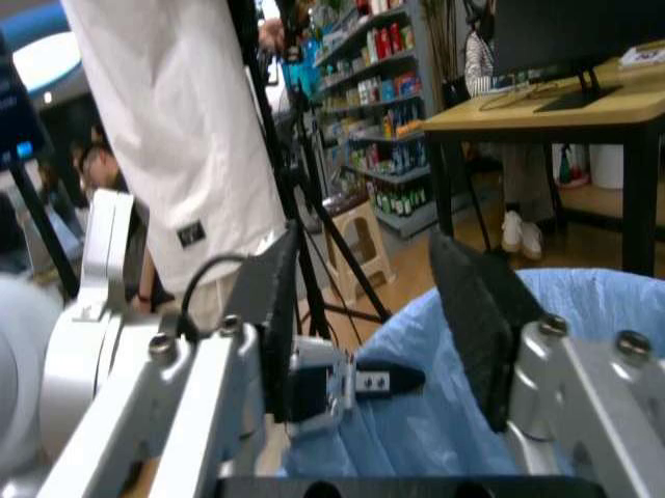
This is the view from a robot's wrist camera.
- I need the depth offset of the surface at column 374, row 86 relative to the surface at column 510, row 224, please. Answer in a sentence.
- The depth of the surface at column 374, row 86 exceeds that of the surface at column 510, row 224 by 3.3 ft.
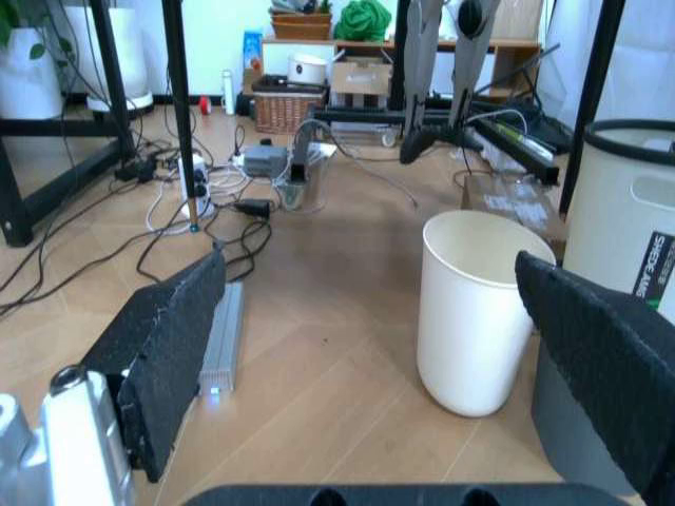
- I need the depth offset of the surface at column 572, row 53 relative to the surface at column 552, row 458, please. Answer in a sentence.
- The depth of the surface at column 572, row 53 exceeds that of the surface at column 552, row 458 by 4.4 ft.
